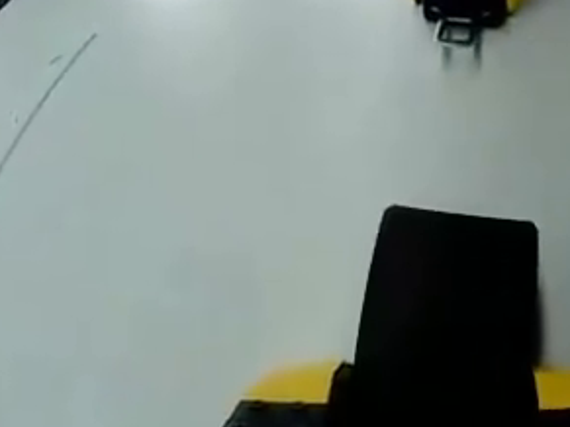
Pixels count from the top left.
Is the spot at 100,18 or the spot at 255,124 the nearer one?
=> the spot at 255,124
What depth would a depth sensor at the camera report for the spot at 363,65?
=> ~21.5 centimeters
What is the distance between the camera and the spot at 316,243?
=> ~16.3 centimeters
